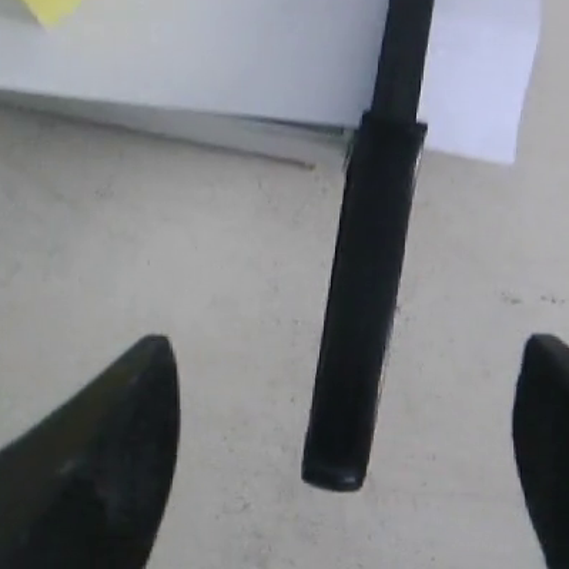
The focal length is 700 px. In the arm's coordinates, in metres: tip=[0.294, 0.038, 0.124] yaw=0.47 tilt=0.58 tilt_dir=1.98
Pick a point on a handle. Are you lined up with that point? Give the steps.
Handle: pixel (370, 243)
Where the gripper would land: (334, 374)
Gap right in the image ≈ 0.009 m
Gap up in the image ≈ 0.035 m
Image right, in the arm's axes = (cos(yaw), sin(yaw)) = (cos(0.47), sin(0.47)) = (0.892, 0.453)
Image up, in the arm's axes = (-sin(yaw), cos(yaw)) = (-0.453, 0.892)
Move = gap right × image right + gap up × image up = 0.009 × (0.892, 0.453) + 0.035 × (-0.453, 0.892) = (-0.008, 0.035) m
New position = tip + move = (0.294, 0.038) + (-0.008, 0.035) = (0.286, 0.073) m
Length of the move = √((-0.008)² + 0.035²) = 0.036 m
Lined up (within 0.02 m)? 0.036 ≥ 0.02, so no
